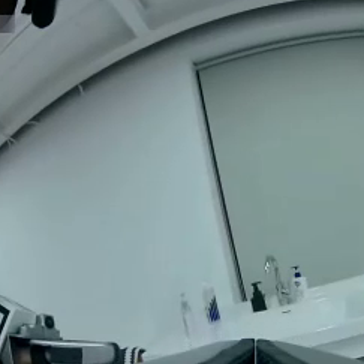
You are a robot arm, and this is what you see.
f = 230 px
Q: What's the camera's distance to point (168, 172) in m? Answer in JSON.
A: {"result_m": 1.39}
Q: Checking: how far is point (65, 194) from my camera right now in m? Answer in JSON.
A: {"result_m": 1.78}
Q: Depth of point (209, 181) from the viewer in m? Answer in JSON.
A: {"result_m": 1.28}
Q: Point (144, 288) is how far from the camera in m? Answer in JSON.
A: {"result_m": 1.28}
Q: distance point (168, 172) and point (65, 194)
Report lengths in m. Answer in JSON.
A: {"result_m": 0.92}
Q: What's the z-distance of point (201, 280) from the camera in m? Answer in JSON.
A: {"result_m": 1.13}
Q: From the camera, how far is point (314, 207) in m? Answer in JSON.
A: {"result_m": 1.13}
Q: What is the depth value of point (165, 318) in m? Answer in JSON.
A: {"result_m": 1.17}
